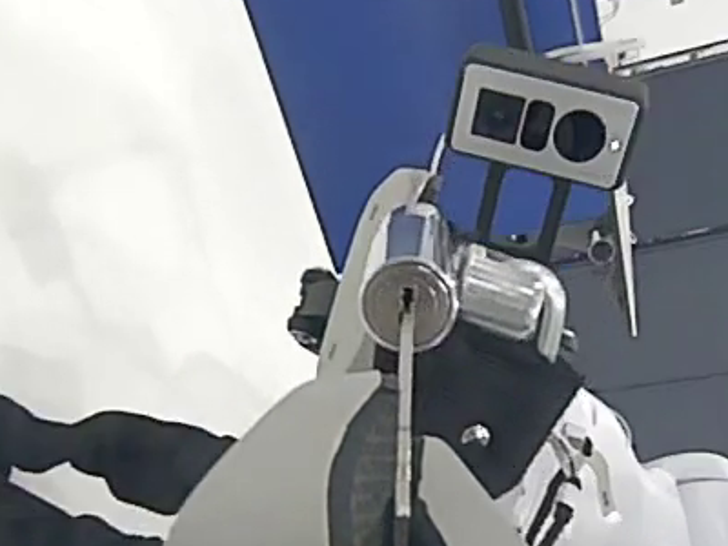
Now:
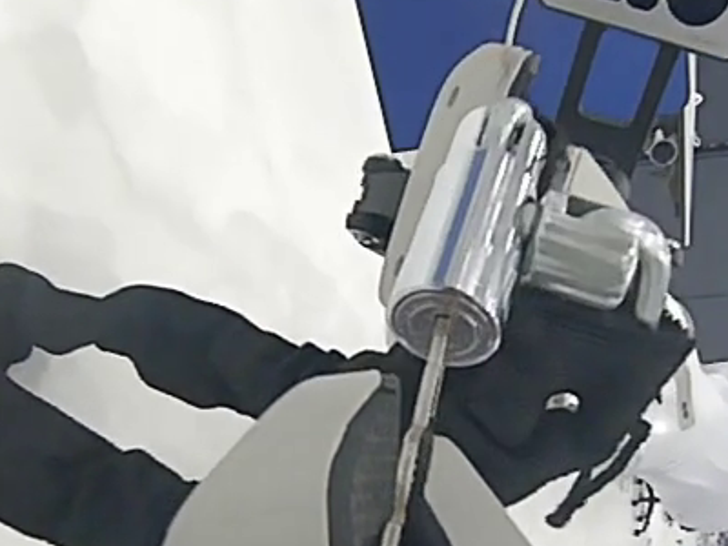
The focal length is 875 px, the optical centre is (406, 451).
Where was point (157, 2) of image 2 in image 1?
[111, 162]
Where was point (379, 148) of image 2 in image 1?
[316, 261]
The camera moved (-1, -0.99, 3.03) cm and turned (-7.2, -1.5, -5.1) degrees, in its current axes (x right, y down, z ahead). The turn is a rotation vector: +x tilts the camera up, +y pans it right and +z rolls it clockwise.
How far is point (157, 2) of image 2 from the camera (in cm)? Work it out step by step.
Match in image 1: (111, 162)
Lens distortion: too large to triangulate
Depth ≈ 38.7 cm
